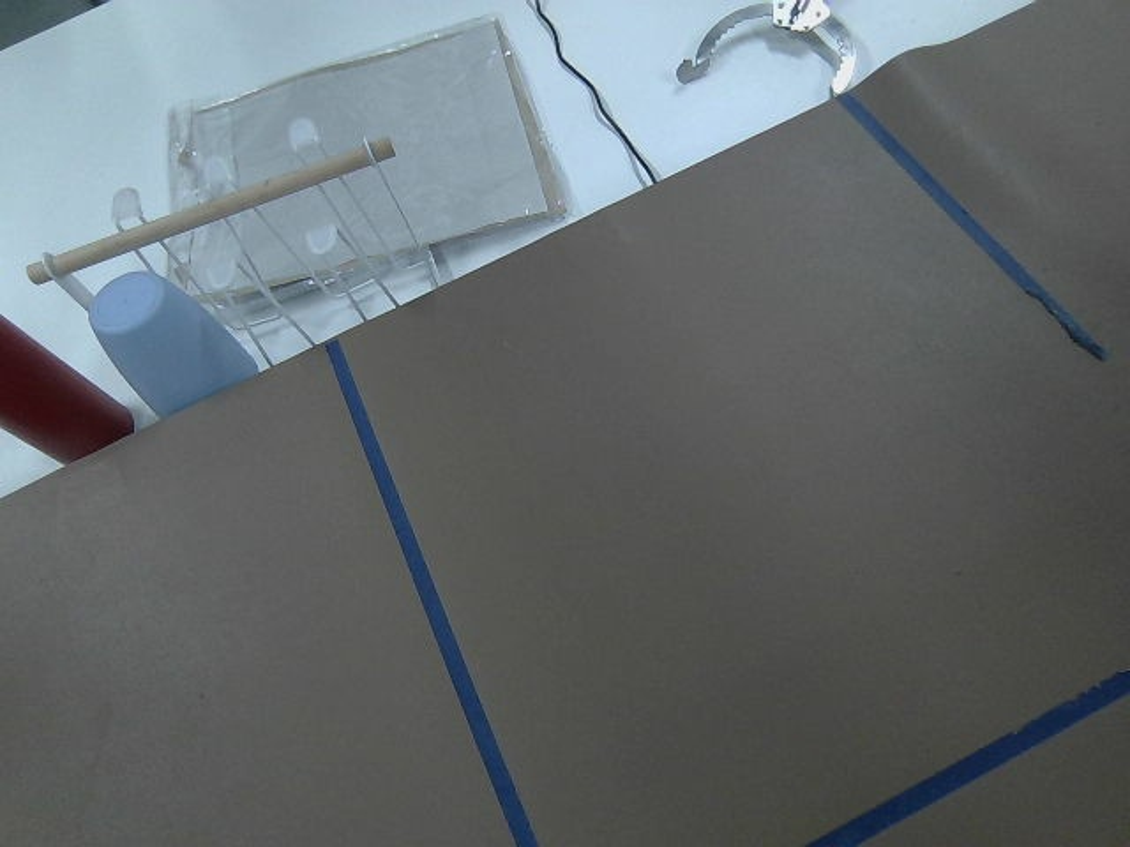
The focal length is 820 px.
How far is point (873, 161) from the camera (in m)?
0.556
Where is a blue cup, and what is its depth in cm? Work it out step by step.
Location: (179, 357)
Edges: (126, 378), (204, 309)
Span in pixels = √((204 − 126)² + (378 − 309)²) = 104 px
Physical span ≈ 6.8 cm
Distance from the camera = focal length × physical span ÷ span in pixels = 820 × 6.8 ÷ 104 = 53.6 cm
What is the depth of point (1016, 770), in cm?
38.5
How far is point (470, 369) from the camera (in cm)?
53.3
